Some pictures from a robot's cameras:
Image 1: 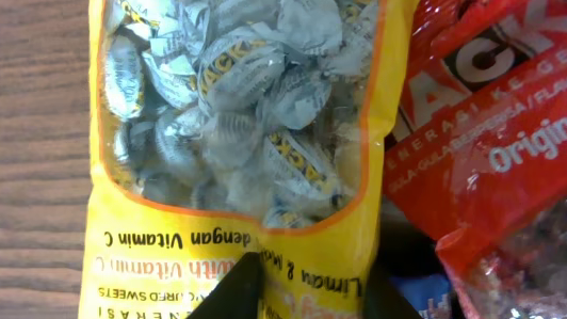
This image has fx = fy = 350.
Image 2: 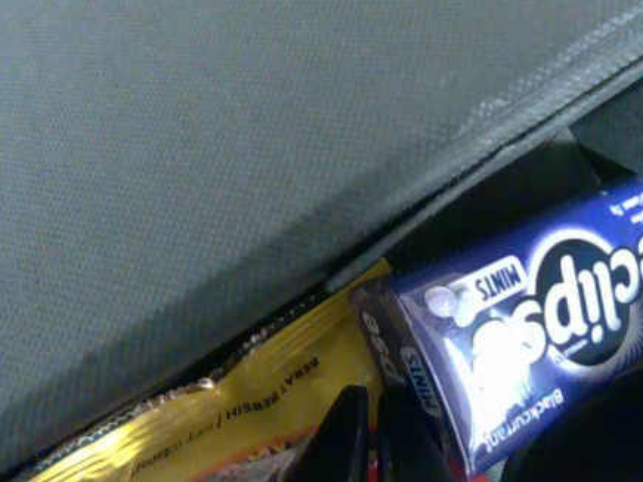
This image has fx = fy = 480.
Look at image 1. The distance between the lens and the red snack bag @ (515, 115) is 8.8 cm.
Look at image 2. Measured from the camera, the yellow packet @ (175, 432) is 10.1 cm away.
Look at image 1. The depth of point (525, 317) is 8.7 cm.
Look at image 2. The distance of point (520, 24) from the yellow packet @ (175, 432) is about 9.8 cm.
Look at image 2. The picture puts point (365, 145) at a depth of 6.8 cm.
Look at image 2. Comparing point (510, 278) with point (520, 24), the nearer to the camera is point (520, 24).
